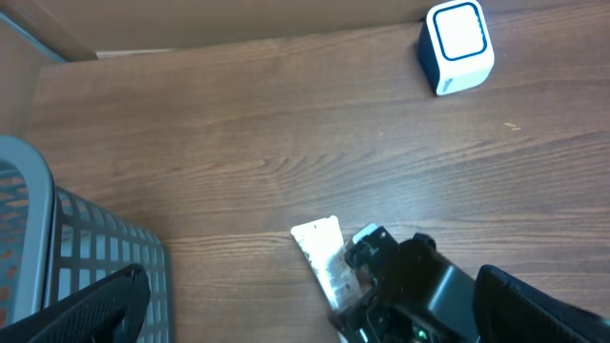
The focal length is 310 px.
Query: Would the hand remain short of the grey basket @ (69, 242) following a 3in forward move along its axis? Reply YES or NO.
Result: YES
Query: How far should the hand move laterally to line up with the grey basket @ (69, 242)? Tell me briefly.
Result: Approximately 8.2in to the left.
